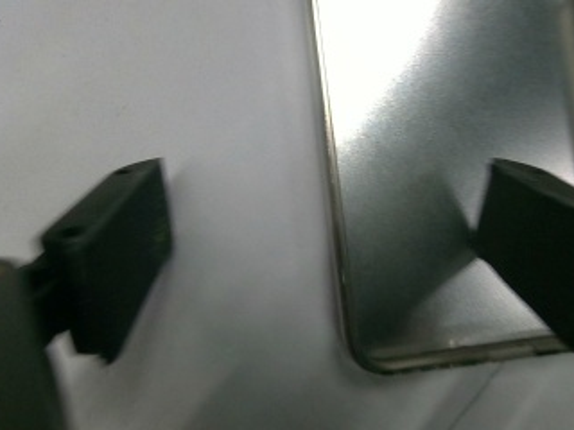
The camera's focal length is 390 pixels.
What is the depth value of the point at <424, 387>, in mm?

97 mm.

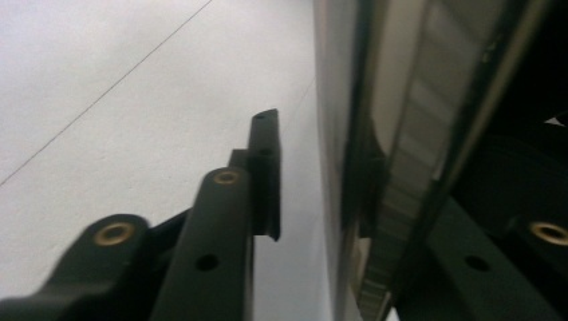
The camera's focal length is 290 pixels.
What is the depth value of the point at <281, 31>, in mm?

215 mm.

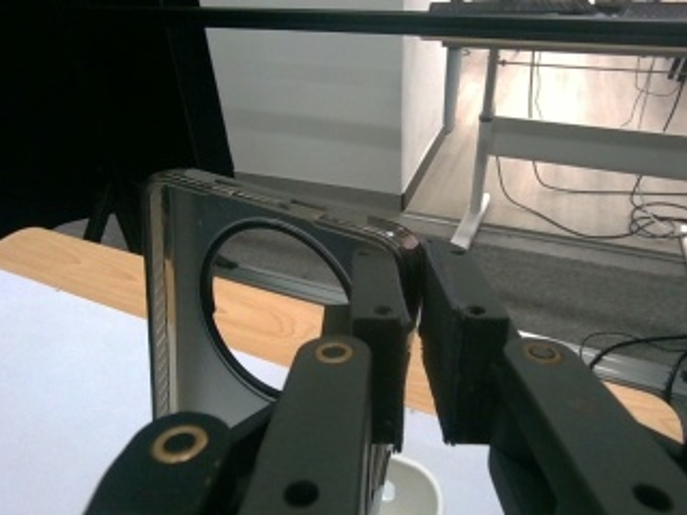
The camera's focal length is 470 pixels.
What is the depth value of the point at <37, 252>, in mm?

617 mm.

